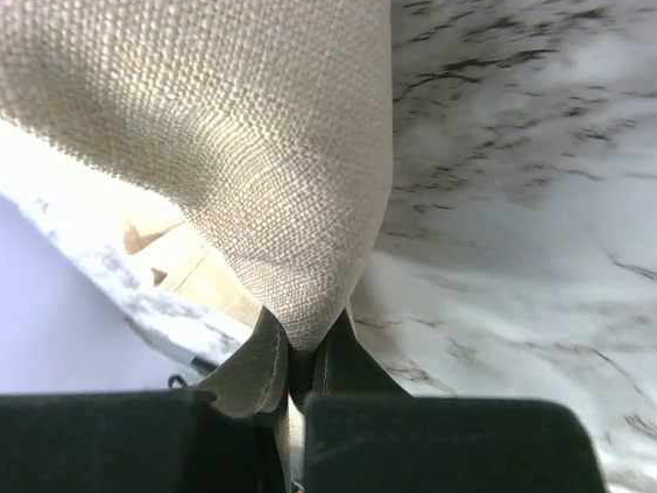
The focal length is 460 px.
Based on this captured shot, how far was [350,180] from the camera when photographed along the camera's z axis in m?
0.09

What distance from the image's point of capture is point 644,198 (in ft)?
0.30

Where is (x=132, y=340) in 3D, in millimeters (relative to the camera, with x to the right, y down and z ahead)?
(-305, 147, 708)

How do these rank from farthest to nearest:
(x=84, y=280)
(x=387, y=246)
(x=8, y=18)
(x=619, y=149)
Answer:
(x=84, y=280) → (x=387, y=246) → (x=619, y=149) → (x=8, y=18)

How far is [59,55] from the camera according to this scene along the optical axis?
68mm

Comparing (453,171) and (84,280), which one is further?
(84,280)

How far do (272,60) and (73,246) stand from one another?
511mm

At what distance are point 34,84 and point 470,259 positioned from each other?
113 millimetres

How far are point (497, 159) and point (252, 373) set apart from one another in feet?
0.23

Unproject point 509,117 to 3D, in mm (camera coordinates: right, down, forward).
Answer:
(38, -27, 96)

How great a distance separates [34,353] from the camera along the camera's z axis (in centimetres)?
61.3

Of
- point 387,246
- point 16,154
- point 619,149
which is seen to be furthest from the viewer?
point 16,154

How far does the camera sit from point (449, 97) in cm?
10.1

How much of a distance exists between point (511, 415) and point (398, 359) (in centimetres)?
18.9

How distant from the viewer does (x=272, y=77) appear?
73mm

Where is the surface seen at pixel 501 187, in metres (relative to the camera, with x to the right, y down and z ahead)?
(0.042, -0.014, 0.110)

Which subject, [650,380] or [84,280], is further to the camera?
[84,280]

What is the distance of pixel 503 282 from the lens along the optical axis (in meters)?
0.13

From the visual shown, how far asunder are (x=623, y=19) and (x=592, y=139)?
2.3 cm

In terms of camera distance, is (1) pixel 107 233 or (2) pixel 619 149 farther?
(1) pixel 107 233

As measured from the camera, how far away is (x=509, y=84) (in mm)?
91

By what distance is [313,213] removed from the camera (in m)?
0.09

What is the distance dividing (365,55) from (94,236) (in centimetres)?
39.3
